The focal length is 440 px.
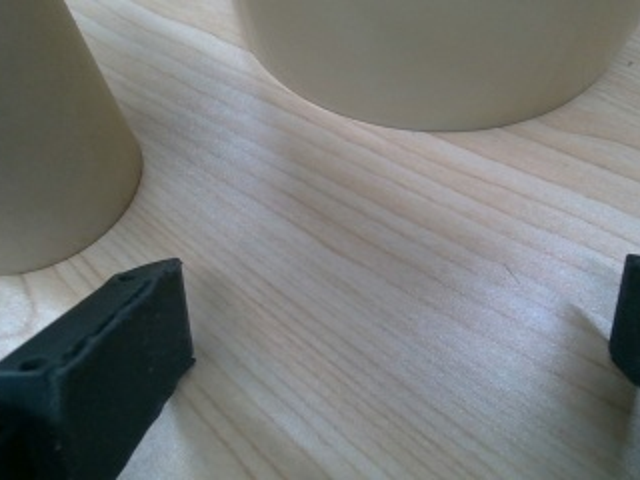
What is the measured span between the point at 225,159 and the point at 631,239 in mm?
107

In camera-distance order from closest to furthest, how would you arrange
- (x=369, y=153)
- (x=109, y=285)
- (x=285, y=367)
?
1. (x=109, y=285)
2. (x=285, y=367)
3. (x=369, y=153)

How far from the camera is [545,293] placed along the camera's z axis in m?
0.097

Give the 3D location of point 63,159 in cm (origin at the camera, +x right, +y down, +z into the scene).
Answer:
(-5.3, -1.7, 9.6)

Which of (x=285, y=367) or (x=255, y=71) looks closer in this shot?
(x=285, y=367)

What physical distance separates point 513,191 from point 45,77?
106mm

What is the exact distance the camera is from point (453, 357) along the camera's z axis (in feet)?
0.303

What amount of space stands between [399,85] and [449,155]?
2.3cm

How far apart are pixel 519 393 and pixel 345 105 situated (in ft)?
0.281

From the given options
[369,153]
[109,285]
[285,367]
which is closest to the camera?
[109,285]

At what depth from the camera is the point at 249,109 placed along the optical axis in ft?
0.426

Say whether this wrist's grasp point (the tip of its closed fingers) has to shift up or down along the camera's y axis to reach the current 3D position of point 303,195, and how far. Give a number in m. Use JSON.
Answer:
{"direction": "up", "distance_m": 0.018}

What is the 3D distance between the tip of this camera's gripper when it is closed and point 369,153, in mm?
32

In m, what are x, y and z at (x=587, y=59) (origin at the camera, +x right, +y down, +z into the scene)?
(0.070, -0.048, 0.107)

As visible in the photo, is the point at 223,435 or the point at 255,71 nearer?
the point at 223,435

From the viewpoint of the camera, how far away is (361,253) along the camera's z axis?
0.106 m

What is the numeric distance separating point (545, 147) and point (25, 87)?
0.120m

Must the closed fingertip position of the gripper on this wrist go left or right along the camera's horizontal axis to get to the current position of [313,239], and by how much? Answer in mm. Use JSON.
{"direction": "left", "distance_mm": 21}

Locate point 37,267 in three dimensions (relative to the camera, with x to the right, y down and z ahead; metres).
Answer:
(-0.067, 0.006, 0.110)

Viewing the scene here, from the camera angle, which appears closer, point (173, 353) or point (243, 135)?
point (173, 353)

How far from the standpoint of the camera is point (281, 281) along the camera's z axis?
10.4cm

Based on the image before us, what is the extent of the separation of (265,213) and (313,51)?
0.144ft

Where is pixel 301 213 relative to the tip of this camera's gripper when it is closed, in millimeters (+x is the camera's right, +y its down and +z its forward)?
(-24, -13, 1)

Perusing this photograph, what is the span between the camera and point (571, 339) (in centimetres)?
9.1

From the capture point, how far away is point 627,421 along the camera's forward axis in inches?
3.27

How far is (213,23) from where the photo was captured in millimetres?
149

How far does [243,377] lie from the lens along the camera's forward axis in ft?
0.311
